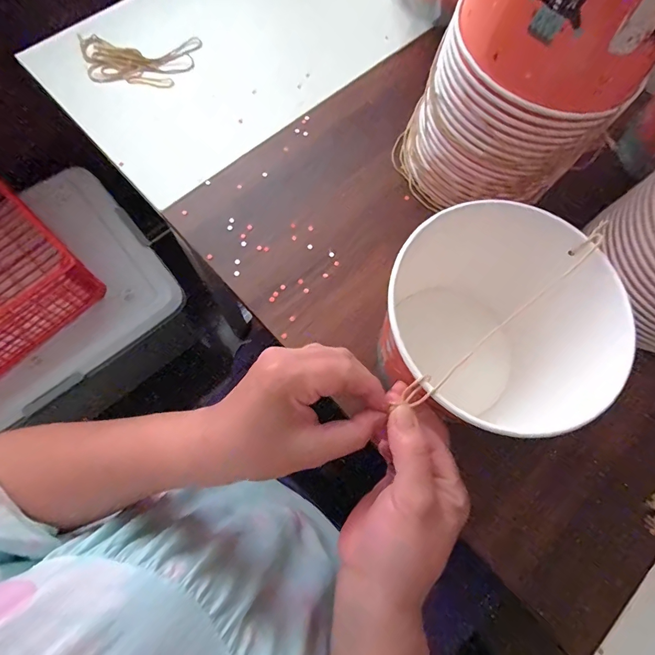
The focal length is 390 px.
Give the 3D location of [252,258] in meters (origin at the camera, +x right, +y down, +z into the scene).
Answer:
(-0.077, -0.071, 0.406)

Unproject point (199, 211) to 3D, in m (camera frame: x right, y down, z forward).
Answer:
(-0.138, -0.125, 0.420)

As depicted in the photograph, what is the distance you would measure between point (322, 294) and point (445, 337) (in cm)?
13.5

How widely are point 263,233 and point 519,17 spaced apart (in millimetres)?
272

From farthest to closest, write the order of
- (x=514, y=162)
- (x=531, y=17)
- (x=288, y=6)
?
(x=288, y=6)
(x=514, y=162)
(x=531, y=17)

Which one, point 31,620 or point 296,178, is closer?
point 31,620

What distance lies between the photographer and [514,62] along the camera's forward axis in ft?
0.944

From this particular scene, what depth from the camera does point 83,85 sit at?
45.5 centimetres

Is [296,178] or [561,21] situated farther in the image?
[296,178]

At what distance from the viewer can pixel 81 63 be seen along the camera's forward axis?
1.528ft

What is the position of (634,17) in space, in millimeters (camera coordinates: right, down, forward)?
(191, -193, 243)

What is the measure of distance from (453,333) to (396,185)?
0.584 ft

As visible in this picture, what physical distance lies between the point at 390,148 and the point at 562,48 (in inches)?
8.16

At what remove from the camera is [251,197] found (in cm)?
42.6

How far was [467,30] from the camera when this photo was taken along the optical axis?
0.312m

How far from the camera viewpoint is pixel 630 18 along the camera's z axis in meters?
0.243

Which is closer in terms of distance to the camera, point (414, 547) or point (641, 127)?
point (414, 547)

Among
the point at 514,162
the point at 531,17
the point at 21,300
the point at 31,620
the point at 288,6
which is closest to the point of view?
the point at 31,620

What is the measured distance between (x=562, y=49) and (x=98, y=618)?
1.440 feet

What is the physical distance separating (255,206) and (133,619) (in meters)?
0.358

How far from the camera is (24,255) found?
0.827 meters

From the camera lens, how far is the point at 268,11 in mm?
556

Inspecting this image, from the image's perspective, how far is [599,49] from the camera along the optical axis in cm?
26.0
